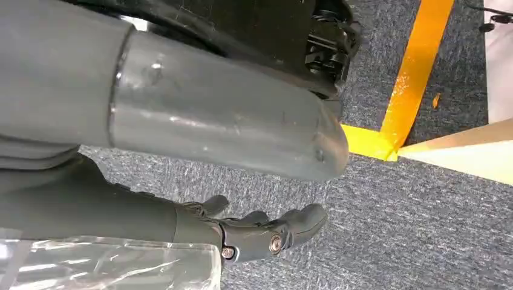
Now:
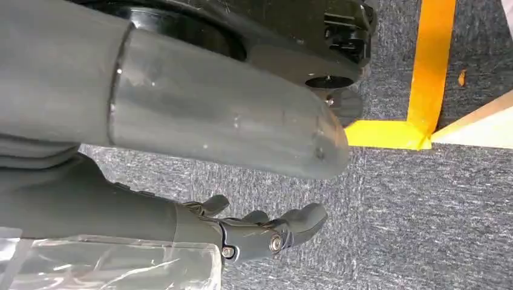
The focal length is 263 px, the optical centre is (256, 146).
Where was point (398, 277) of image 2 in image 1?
[346, 272]
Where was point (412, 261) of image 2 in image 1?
[360, 259]
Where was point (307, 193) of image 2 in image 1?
[277, 184]
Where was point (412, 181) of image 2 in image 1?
[374, 188]
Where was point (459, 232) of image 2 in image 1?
[405, 239]
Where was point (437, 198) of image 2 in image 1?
[392, 207]
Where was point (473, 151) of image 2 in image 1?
[432, 169]
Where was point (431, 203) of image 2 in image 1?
[387, 211]
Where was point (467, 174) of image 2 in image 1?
[423, 189]
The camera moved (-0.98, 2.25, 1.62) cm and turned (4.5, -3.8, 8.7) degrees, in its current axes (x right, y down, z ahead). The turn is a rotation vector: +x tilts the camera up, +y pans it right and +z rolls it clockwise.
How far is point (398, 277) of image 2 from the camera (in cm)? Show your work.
Match in image 1: (346, 272)
Lens distortion: small
Corrected for the turn = (346, 272) rotated by (-4.5, 3.8, -8.7) degrees = (391, 285)
Shift in y = 285 − 277 = 8 px, too small to triangulate
Estimated depth ≈ 56.9 cm
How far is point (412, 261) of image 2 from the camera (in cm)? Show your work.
Match in image 1: (360, 259)
Lens distortion: small
Corrected for the turn = (360, 259) rotated by (-4.5, 3.8, -8.7) degrees = (404, 269)
Shift in x = 404 − 412 = -8 px, too small to triangulate
Estimated depth ≈ 56.1 cm
